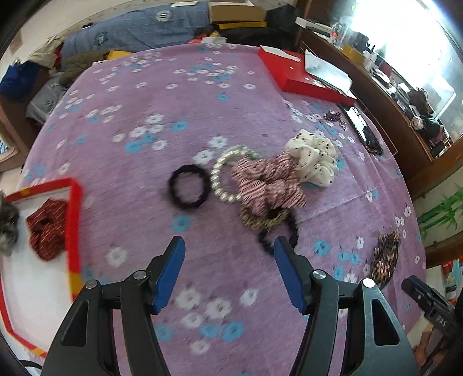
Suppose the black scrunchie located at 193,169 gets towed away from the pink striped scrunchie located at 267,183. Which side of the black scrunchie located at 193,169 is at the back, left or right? right
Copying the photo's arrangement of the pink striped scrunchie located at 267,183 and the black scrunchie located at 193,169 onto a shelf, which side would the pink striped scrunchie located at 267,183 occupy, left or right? right
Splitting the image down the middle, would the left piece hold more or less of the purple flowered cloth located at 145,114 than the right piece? more
